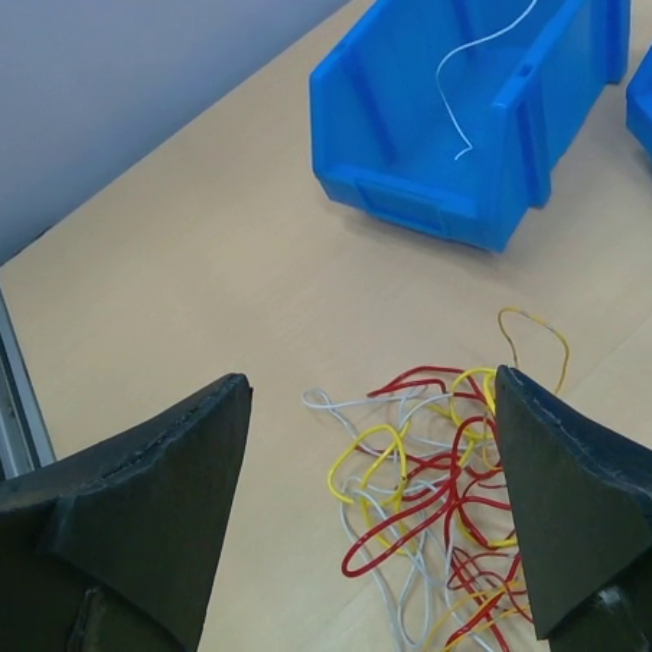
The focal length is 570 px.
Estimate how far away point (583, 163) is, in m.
0.41
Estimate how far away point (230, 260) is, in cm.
47.5
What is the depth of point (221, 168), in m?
0.55
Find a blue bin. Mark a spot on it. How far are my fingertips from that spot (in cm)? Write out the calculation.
Where the fingertips would meet: pixel (370, 383), depth ≈ 14.9 cm
Blue bin: pixel (521, 90), depth ≈ 31.1 cm
Ahead = object depth - fingertip depth = 31.1 - 14.9 = 16.2 cm
Right of the fingertips ≈ 7.7 cm
Down from the fingertips ≈ -14.0 cm
Total distance = √(ahead² + right² + down²) = √(16.2² + 7.7² + (-14.0)²) = 22.8 cm
